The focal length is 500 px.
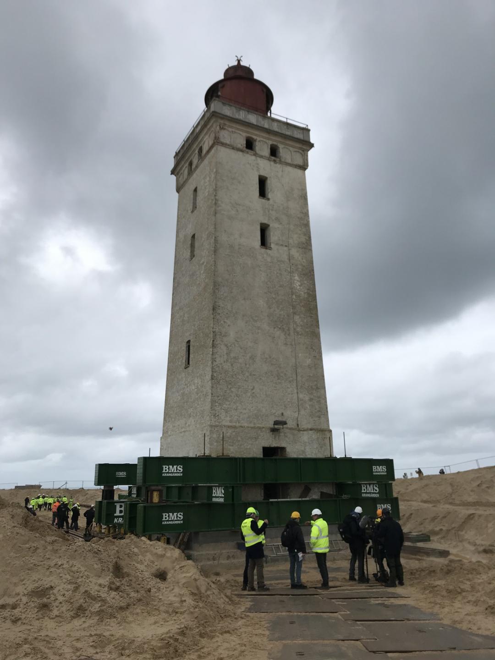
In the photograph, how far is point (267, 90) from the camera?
28625 millimetres

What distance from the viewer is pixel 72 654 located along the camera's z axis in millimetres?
6750

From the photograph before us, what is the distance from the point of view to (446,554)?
17.1 meters

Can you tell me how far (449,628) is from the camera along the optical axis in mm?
8422

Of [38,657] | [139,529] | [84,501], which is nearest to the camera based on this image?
[38,657]

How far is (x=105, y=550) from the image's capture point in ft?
34.5

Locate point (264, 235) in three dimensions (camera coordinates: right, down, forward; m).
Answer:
(0.84, -4.61, 24.14)

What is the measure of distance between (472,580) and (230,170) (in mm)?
19230

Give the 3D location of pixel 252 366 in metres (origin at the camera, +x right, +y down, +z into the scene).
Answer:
(0.20, 1.55, 20.80)

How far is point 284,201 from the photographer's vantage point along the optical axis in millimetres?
24938

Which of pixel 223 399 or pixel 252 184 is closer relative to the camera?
pixel 223 399

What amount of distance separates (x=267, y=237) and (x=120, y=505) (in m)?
13.5

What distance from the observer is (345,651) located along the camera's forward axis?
7.12m

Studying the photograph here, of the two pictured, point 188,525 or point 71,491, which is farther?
point 71,491

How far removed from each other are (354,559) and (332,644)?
627cm

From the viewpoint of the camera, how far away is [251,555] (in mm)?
12125

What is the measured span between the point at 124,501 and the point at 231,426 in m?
4.95

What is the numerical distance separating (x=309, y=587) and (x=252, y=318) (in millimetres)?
11557

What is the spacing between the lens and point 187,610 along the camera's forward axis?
858 centimetres

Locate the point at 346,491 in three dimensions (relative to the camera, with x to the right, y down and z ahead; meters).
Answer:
(3.71, 6.03, 18.55)

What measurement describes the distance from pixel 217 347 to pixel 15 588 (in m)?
12.6

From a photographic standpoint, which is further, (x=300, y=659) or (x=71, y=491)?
(x=71, y=491)

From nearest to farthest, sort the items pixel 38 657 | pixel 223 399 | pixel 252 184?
pixel 38 657 < pixel 223 399 < pixel 252 184
